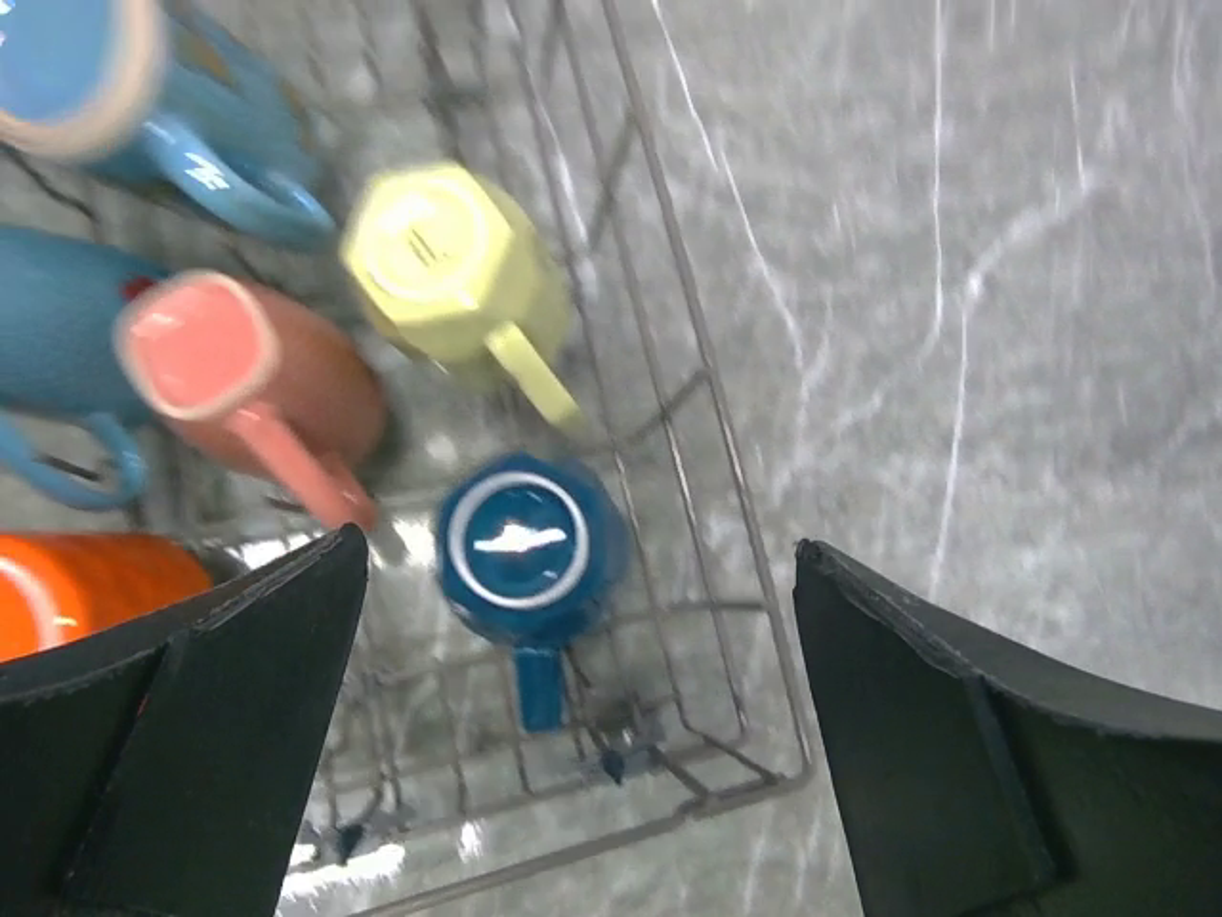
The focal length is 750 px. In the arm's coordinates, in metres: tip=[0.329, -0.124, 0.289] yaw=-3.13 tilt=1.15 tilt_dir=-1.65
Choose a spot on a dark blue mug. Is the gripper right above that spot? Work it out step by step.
Dark blue mug: at (527, 539)
Going straight down, the gripper lands at: (527, 598)
Error right in the picture: about -0.001 m
Error up in the picture: about 0.020 m
Picture right, in the arm's axes = (cos(yaw), sin(yaw)) = (cos(-3.13), sin(-3.13)) = (-1.000, -0.012)
Picture up, in the arm's axes = (-sin(yaw), cos(yaw)) = (0.012, -1.000)
Move = error right * picture right + error up * picture up = -0.001 * (-1.000, -0.012) + 0.020 * (0.012, -1.000) = (0.001, -0.020) m
Target = tip + move = (0.329, -0.124) + (0.001, -0.020) = (0.330, -0.144) m
Length of the move = sqrt(0.001^2 + (-0.020)^2) = 0.02002 m
Lined up (within 0.02 m)? 0.02002 >= 0.02, so no
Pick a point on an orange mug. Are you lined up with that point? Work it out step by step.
Orange mug: at (86, 585)
Going straight down, the gripper lands at: (527, 598)
Error right in the picture: about -0.155 m
Error up in the picture: about 0.004 m
Picture right, in the arm's axes = (cos(yaw), sin(yaw)) = (cos(-3.13), sin(-3.13)) = (-1.000, -0.012)
Picture up, in the arm's axes = (-sin(yaw), cos(yaw)) = (0.012, -1.000)
Move = error right * picture right + error up * picture up = -0.155 * (-1.000, -0.012) + 0.004 * (0.012, -1.000) = (0.155, -0.002) m
Target = tip + move = (0.329, -0.124) + (0.155, -0.002) = (0.484, -0.126) m
Length of the move = sqrt(0.155^2 + (-0.002)^2) = 0.155 m
Lined up (within 0.02 m)? 0.155 >= 0.02, so no
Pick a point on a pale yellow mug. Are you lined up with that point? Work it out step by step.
Pale yellow mug: at (451, 268)
Going straight down, the gripper lands at: (527, 598)
Error right in the picture: about -0.033 m
Error up in the picture: about 0.120 m
Picture right, in the arm's axes = (cos(yaw), sin(yaw)) = (cos(-3.13), sin(-3.13)) = (-1.000, -0.012)
Picture up, in the arm's axes = (-sin(yaw), cos(yaw)) = (0.012, -1.000)
Move = error right * picture right + error up * picture up = -0.033 * (-1.000, -0.012) + 0.120 * (0.012, -1.000) = (0.034, -0.120) m
Target = tip + move = (0.329, -0.124) + (0.034, -0.120) = (0.363, -0.244) m
Length of the move = sqrt(0.034^2 + (-0.120)^2) = 0.125 m
Lined up (within 0.02 m)? 0.125 >= 0.02, so no
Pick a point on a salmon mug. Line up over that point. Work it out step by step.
Salmon mug: at (230, 373)
Going straight down, the gripper lands at: (527, 598)
Error right in the picture: about -0.108 m
Error up in the picture: about 0.076 m
Picture right, in the arm's axes = (cos(yaw), sin(yaw)) = (cos(-3.13), sin(-3.13)) = (-1.000, -0.012)
Picture up, in the arm's axes = (-sin(yaw), cos(yaw)) = (0.012, -1.000)
Move = error right * picture right + error up * picture up = -0.108 * (-1.000, -0.012) + 0.076 * (0.012, -1.000) = (0.109, -0.075) m
Target = tip + move = (0.329, -0.124) + (0.109, -0.075) = (0.438, -0.199) m
Length of the move = sqrt(0.109^2 + (-0.075)^2) = 0.132 m
Already lined up (within 0.02 m)? 0.132 >= 0.02, so no
